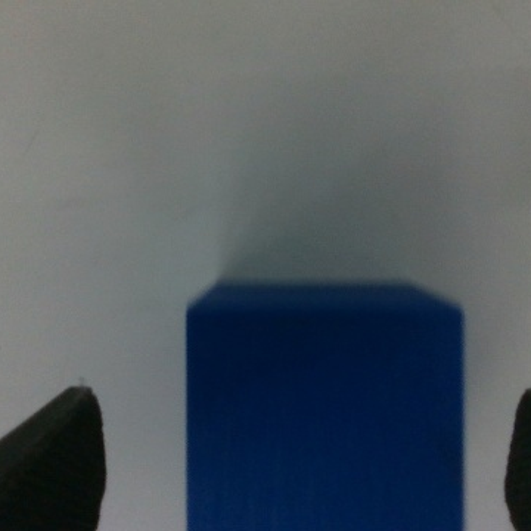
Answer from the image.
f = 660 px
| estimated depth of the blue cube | 11 centimetres |
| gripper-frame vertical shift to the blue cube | Up 1 centimetre |
